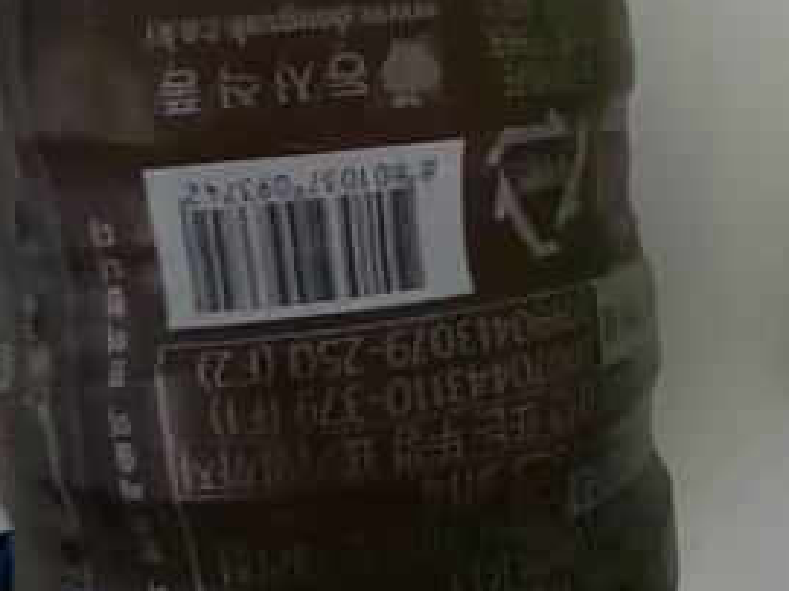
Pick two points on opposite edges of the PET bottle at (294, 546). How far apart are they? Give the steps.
True size ≈ 6.0 cm
Edges: (15, 573), (671, 512)
Size in pixels = sqrt((671 - 15)^2 + (573 - 512)^2) = 659 px
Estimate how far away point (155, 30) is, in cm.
8.4
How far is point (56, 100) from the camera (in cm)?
8.7
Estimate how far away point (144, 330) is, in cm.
8.8
